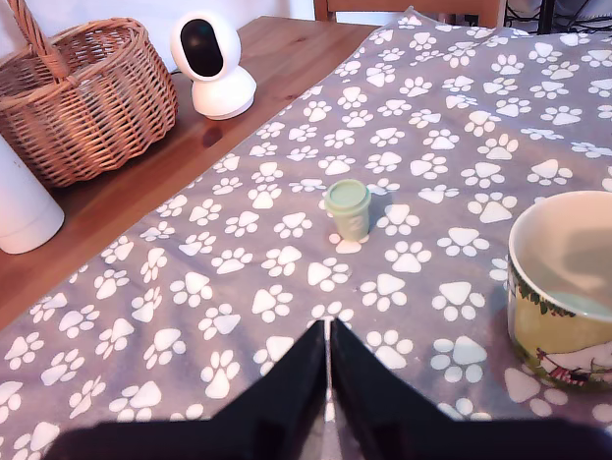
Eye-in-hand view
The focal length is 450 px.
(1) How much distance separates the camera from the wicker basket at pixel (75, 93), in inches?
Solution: 17.3 inches
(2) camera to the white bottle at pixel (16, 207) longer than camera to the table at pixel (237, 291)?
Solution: Yes
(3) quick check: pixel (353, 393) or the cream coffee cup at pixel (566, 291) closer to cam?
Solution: Pixel (353, 393)
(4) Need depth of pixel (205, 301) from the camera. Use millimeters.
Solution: 348 millimeters
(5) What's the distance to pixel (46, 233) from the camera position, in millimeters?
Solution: 447 millimeters
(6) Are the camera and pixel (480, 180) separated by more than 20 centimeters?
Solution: Yes
